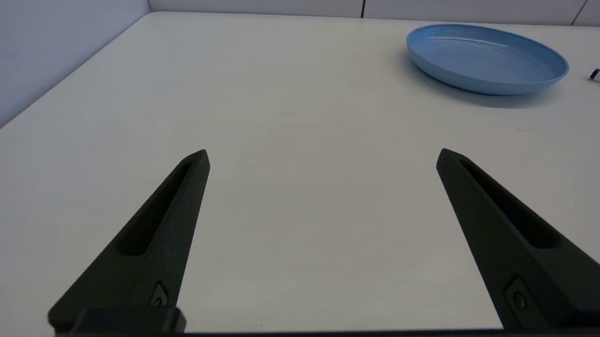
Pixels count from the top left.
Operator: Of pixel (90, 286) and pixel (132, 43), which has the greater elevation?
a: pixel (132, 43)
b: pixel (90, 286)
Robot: b
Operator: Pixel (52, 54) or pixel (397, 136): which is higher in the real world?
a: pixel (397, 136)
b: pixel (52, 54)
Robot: b
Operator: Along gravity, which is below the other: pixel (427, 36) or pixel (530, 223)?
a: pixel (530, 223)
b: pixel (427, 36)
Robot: b
